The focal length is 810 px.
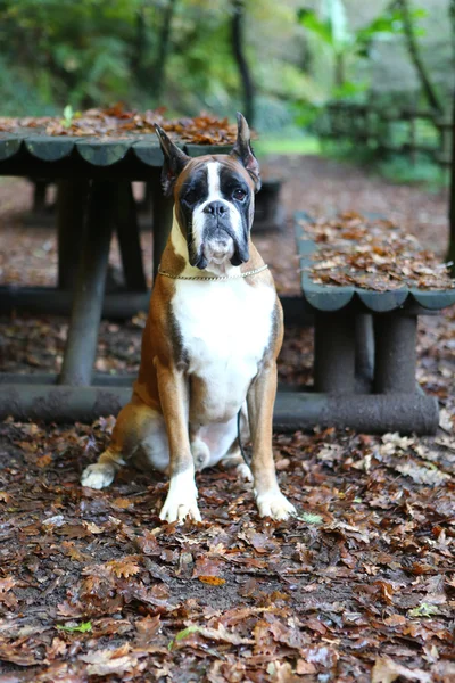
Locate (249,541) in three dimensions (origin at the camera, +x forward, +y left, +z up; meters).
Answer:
(3.24, -0.09, -0.80)

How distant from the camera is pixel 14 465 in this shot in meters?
4.05

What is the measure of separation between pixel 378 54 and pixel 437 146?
223 inches

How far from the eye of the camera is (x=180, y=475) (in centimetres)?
345

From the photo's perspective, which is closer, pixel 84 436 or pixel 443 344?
pixel 84 436

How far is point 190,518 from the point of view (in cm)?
333

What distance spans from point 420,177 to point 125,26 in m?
8.15

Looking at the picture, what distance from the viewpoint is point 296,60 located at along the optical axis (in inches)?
1305

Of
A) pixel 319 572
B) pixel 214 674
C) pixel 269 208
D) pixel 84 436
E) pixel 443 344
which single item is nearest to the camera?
pixel 214 674

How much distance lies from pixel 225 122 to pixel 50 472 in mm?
2358

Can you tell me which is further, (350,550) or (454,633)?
(350,550)

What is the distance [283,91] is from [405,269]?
29.8m

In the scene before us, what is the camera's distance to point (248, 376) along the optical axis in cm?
349

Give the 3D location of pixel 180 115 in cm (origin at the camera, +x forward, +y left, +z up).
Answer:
(2123, 123, 590)

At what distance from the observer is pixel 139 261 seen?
6629 millimetres

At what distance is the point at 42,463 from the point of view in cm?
406

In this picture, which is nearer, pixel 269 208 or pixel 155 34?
pixel 269 208

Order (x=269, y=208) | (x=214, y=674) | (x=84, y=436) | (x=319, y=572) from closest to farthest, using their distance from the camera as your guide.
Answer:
(x=214, y=674) → (x=319, y=572) → (x=84, y=436) → (x=269, y=208)

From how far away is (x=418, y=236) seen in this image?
10.2 meters

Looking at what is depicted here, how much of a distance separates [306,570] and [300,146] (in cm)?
2617

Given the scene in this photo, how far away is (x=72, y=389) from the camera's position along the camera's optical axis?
4684 mm

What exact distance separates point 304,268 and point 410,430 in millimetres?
1095

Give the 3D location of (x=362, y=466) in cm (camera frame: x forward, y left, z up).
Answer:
(410, -68, -63)
